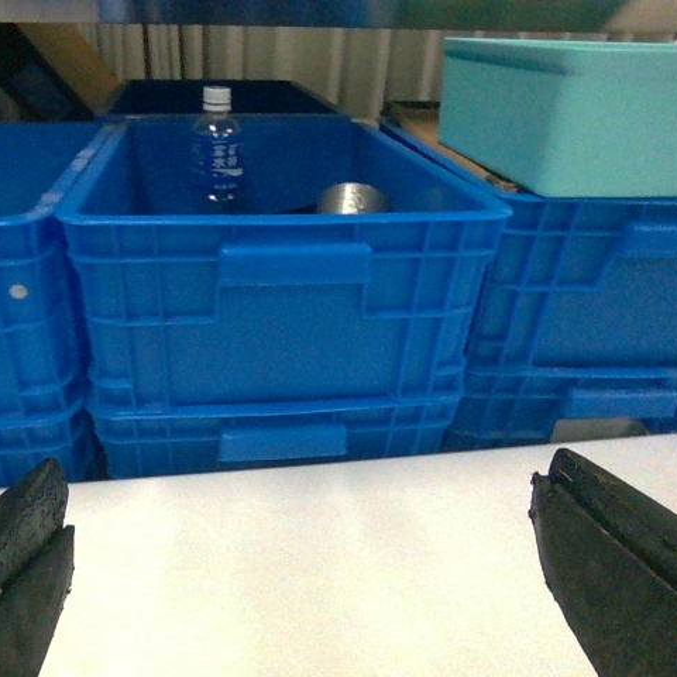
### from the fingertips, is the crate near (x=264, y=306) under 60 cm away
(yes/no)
yes

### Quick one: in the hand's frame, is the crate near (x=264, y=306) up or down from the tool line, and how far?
down 11.2 cm

